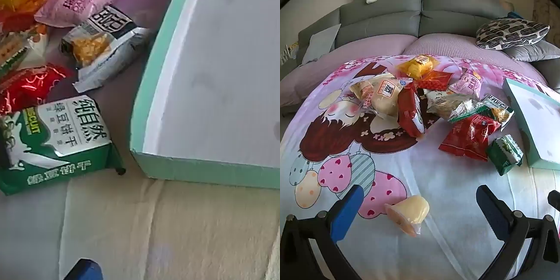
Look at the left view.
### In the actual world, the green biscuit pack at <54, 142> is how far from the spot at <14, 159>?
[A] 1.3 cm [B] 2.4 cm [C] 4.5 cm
[B]

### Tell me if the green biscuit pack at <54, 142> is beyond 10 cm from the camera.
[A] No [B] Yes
[B]

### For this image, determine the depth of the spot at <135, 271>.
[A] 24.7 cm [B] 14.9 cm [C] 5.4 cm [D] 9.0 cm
[B]

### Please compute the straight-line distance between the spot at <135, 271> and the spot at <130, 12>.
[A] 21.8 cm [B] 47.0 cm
[A]

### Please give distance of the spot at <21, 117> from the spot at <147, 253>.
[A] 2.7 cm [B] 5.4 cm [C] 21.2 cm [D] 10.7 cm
[D]

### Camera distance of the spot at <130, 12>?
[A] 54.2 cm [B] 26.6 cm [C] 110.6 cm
[B]

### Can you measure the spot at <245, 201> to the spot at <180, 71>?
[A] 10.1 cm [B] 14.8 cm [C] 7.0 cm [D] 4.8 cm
[A]

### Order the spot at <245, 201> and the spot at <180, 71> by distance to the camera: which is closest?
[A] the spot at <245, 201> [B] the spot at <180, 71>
[A]

